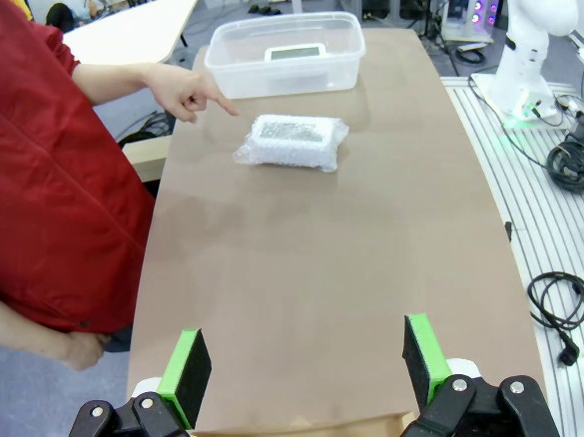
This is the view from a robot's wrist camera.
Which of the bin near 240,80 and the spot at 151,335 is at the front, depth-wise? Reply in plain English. Of the bin near 240,80 and the spot at 151,335, the shallower in depth is the spot at 151,335.
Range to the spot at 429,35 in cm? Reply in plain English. Judging by eye, the spot at 429,35 is 240.8 centimeters from the camera.
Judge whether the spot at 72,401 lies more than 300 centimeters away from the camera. no
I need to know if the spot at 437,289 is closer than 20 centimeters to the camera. no
